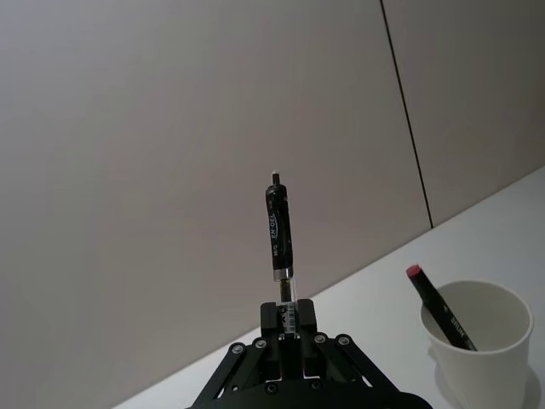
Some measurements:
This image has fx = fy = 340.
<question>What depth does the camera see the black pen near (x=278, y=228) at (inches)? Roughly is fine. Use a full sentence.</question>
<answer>Seen from the camera, the black pen near (x=278, y=228) lies at a depth of 7 in.</answer>
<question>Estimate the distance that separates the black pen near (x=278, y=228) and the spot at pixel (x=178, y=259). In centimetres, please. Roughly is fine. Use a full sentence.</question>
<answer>The vector from the black pen near (x=278, y=228) to the spot at pixel (x=178, y=259) has a length of 33 cm.</answer>
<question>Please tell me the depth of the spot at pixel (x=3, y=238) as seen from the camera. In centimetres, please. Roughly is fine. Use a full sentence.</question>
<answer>The estimated depth of the spot at pixel (x=3, y=238) from the camera is 39 cm.</answer>
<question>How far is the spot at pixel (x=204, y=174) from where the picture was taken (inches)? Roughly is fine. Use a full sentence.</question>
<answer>The spot at pixel (x=204, y=174) is at a depth of 18 in.</answer>
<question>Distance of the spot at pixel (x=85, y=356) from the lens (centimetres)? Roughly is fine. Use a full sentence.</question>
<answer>The spot at pixel (x=85, y=356) lies at roughly 45 cm from the camera.</answer>
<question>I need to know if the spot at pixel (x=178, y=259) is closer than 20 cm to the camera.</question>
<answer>No.</answer>
